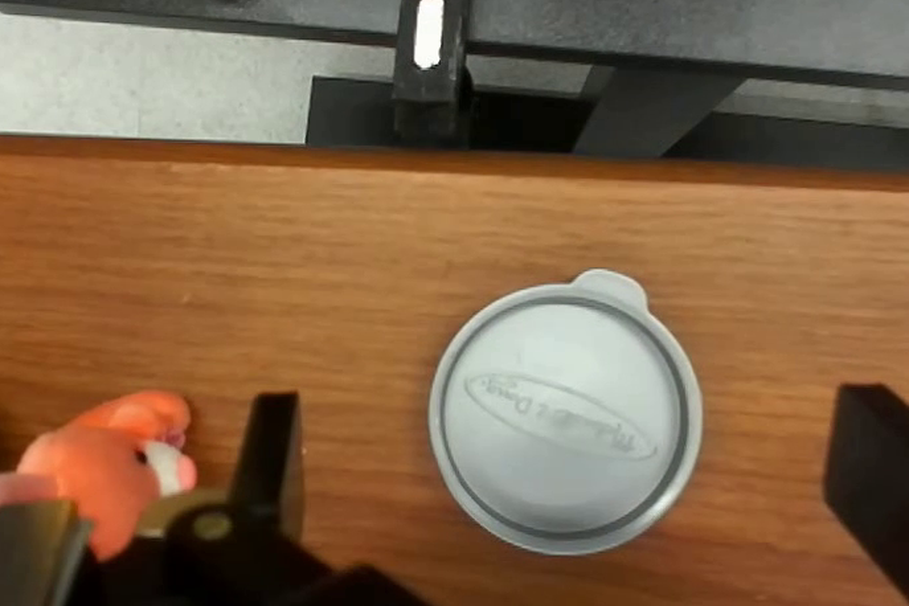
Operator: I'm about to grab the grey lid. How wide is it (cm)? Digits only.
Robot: 6.8
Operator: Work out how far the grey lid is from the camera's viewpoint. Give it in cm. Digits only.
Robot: 25.1
